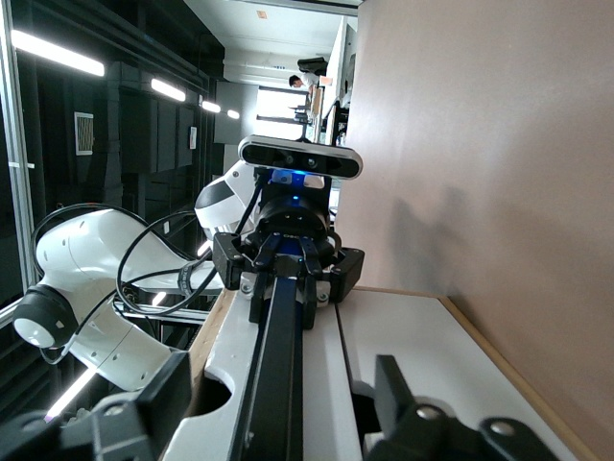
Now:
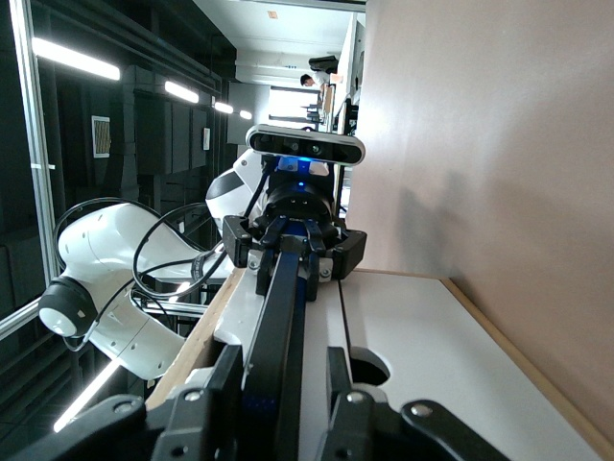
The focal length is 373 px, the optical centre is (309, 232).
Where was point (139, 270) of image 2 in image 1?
[123, 280]
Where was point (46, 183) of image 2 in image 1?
[25, 183]
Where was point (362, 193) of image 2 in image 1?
[352, 199]
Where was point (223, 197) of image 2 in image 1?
[212, 207]
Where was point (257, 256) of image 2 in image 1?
[250, 280]
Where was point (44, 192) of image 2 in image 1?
[22, 192]
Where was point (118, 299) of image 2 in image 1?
[100, 308]
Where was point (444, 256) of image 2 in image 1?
[442, 273]
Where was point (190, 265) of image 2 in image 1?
[177, 275]
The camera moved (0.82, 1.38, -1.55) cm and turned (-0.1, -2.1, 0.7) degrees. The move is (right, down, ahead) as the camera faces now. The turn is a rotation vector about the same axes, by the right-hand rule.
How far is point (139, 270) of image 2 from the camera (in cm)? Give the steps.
In image 1: (123, 280)
Lens distortion: small
Without the rotation = (123, 280) rotated by (0.1, 2.1, -0.7) degrees = (140, 281)
Shift in y = 281 - 270 = 11 px
Pixels from centre = 281 - 232 = 49 px
Depth = (focal length * move down - pixels from centre * move ahead) / shift = (373 * 1.38 - 49 * (-1.55)) / 11 = (514.74 - (-75.95)) / 11 = 590.69 / 11 = 53.7 cm
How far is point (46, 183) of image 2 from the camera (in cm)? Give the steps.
In image 1: (25, 183)
Lens distortion: small
Without the rotation = (25, 183) rotated by (0.1, 2.1, -0.7) degrees = (45, 187)
Shift in y = 187 - 183 = 4 px, too small to triangulate
Depth by eye: about 144.5 cm
